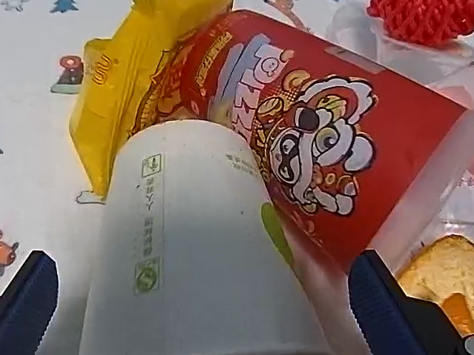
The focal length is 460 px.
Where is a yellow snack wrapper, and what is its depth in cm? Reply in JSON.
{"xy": [124, 96], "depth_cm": 15.9}
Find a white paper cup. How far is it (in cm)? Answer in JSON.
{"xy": [199, 313], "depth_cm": 10.0}
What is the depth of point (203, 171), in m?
0.134
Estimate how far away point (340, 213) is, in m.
0.141
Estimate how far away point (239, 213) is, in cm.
12.4
